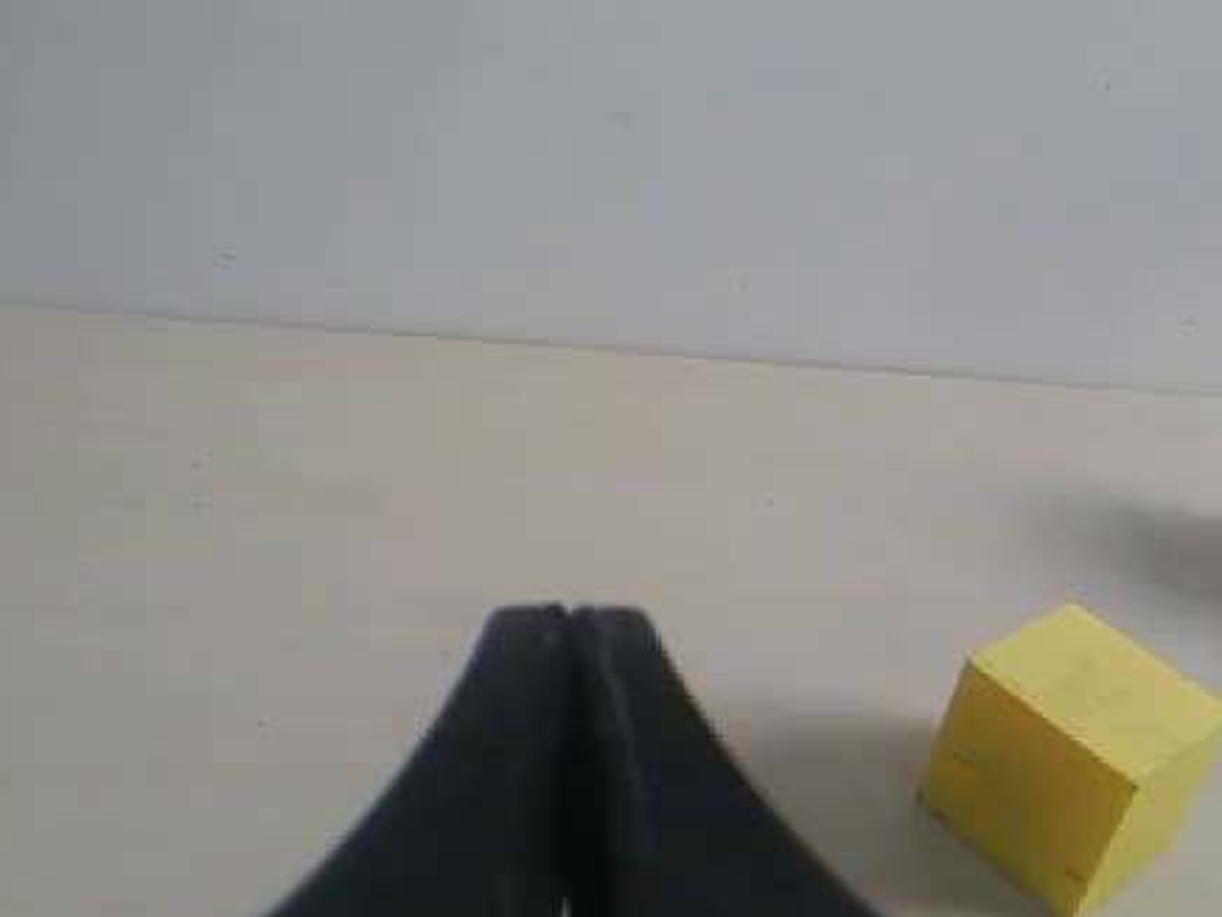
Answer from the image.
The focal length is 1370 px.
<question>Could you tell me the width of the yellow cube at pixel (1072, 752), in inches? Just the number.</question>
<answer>3</answer>
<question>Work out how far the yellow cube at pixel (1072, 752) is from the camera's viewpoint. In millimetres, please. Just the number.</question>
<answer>406</answer>
